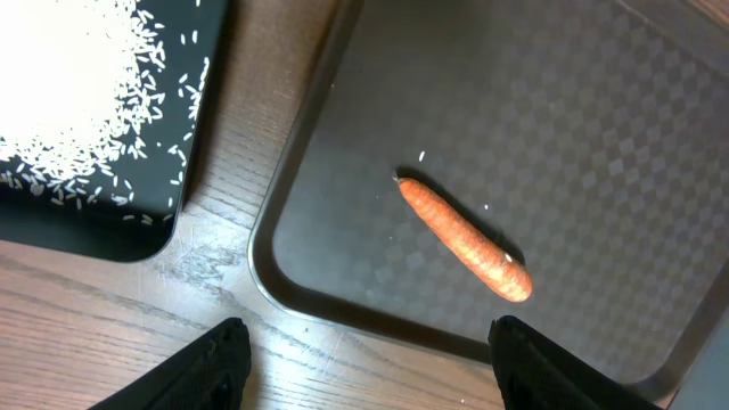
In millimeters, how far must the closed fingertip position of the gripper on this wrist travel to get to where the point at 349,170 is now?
165

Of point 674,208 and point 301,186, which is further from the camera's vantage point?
point 674,208

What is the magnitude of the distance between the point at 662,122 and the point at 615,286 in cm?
13.8

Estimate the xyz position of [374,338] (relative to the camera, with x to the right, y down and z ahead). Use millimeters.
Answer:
(5, 103, 286)

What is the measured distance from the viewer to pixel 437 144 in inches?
10.06

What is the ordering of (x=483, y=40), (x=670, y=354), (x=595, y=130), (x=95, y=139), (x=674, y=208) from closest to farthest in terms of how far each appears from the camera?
(x=95, y=139), (x=483, y=40), (x=595, y=130), (x=674, y=208), (x=670, y=354)

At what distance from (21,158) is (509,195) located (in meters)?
0.316

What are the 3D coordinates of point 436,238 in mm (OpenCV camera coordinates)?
(50, 24, 272)

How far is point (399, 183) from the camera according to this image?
0.254 metres

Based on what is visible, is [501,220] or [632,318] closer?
[501,220]

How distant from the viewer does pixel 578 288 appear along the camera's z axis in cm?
30.6

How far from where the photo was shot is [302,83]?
234mm

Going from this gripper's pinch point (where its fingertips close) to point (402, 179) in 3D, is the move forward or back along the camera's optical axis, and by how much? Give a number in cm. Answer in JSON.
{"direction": "forward", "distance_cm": 15.9}

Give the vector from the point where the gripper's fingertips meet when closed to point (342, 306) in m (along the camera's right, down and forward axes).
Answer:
(-0.018, 0.040, 0.177)

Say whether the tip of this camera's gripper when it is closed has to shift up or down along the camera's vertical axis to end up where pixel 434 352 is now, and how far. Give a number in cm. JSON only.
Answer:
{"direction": "down", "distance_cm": 8.2}

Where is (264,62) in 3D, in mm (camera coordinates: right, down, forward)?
(-64, -89, 227)

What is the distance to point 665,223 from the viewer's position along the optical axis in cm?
30.8

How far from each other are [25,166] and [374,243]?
0.219 m

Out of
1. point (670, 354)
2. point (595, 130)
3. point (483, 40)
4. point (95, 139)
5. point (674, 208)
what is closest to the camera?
point (95, 139)

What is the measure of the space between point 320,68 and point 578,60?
181 mm

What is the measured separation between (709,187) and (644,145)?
0.263 ft

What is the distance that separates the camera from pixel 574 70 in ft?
0.856

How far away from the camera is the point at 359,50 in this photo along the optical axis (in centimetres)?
23.2

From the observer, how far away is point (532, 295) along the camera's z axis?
300 mm

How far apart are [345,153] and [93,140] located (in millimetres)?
153

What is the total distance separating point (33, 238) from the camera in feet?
0.656
